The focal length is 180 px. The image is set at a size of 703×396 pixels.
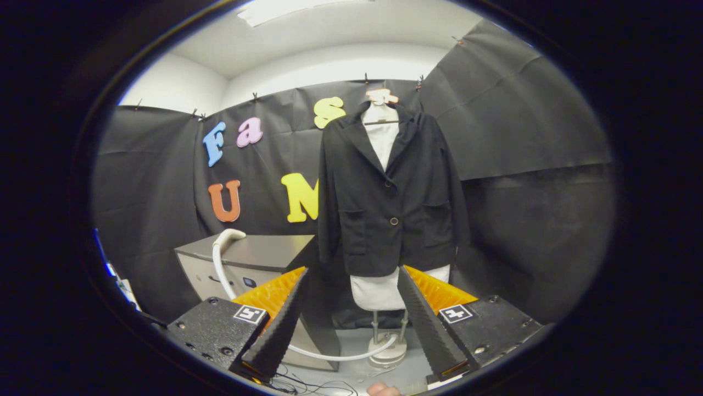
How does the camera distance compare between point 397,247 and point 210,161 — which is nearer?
point 397,247

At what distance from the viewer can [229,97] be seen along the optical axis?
2.866ft

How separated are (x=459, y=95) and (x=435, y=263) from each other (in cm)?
76.6

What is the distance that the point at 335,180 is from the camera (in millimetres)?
525

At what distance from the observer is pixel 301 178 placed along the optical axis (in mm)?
922

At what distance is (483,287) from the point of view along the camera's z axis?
0.558 meters

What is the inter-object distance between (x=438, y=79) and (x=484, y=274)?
1109mm

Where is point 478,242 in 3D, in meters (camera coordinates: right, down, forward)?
(0.535, 0.208, 0.618)

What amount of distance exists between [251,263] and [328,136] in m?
0.504

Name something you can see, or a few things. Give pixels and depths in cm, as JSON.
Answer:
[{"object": "pale dress form", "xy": [379, 291], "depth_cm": 49.3}, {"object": "dark jacket", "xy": [391, 192], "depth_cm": 49.4}, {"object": "white hose", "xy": [217, 259], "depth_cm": 34.5}]

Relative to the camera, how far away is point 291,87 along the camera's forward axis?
0.860 metres

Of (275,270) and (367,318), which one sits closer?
(275,270)

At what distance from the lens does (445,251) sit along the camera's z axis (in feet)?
1.507

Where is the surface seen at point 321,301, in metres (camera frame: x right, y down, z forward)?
(-0.144, 0.469, 0.596)

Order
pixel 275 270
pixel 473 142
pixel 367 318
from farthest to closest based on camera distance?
pixel 367 318
pixel 473 142
pixel 275 270

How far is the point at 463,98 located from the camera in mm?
516

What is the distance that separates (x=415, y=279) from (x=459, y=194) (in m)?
0.486

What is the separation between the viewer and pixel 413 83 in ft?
2.810
